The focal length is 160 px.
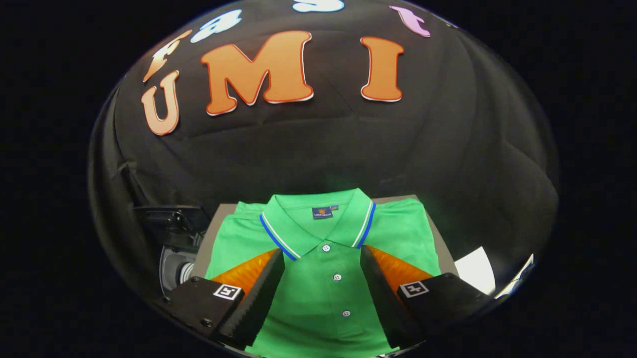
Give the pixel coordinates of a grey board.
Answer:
[208, 234]

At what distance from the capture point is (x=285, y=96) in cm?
40.1

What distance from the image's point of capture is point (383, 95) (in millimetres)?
395

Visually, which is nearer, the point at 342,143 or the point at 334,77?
the point at 334,77

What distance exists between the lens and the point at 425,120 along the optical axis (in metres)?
0.451

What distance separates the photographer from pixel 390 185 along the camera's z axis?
63.3 cm

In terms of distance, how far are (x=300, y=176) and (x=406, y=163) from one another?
0.422m

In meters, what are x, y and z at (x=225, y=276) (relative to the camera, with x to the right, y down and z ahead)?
(-0.064, 0.075, 0.076)

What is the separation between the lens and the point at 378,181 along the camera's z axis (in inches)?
24.37

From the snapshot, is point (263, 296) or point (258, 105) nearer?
point (263, 296)

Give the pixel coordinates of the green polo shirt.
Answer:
(323, 289)

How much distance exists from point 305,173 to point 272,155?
0.476 ft

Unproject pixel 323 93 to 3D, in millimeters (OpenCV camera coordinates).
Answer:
(13, -282, 404)

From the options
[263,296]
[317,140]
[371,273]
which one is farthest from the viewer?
[317,140]

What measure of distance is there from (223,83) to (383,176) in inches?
27.19

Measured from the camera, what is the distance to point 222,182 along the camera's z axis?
0.599 m

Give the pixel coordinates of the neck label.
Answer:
(322, 213)

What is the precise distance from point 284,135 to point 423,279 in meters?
0.525

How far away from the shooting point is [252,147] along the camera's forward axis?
1.699 feet

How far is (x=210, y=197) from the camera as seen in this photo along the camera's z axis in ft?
2.127
